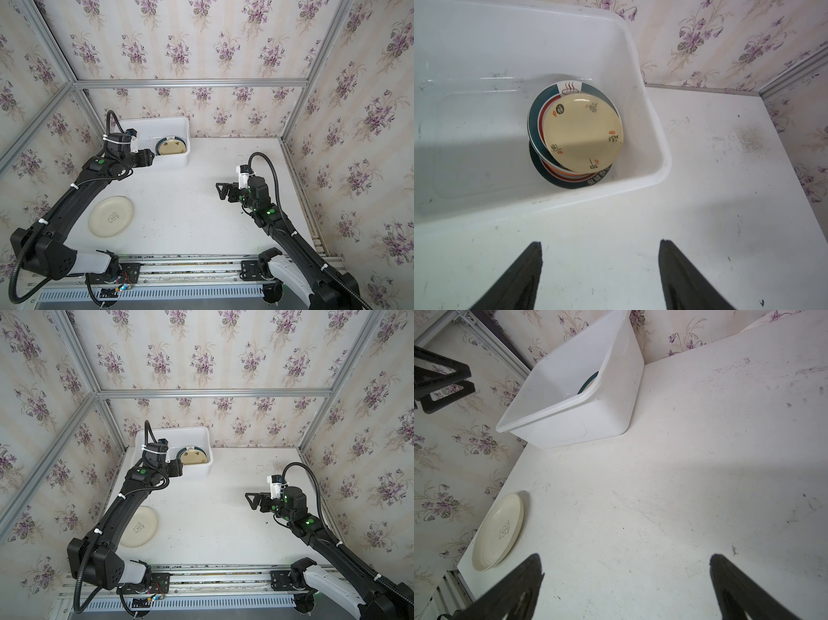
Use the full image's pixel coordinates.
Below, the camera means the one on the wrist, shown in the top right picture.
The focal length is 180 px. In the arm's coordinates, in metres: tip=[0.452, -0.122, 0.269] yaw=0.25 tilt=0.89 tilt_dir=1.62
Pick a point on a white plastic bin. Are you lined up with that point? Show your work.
White plastic bin: at (462, 63)
Where the gripper would land if lowered vertically: (569, 235)
Error right in the picture ≈ -0.225 m
Error up in the picture ≈ 0.286 m
Picture right, in the arm's axes = (cos(yaw), sin(yaw)) = (cos(0.25), sin(0.25)) = (0.969, 0.247)
Picture up, in the arm's axes = (-sin(yaw), cos(yaw)) = (-0.247, 0.969)
Move = error right × picture right + error up × picture up = -0.225 × (0.969, 0.247) + 0.286 × (-0.247, 0.969) = (-0.289, 0.222) m
Target = tip + move = (0.452, -0.122) + (-0.289, 0.222) = (0.163, 0.100) m
Distance to move = √((-0.289)² + 0.222²) = 0.364 m
Lined up (within 0.02 m)? 0.364 ≥ 0.02, so no
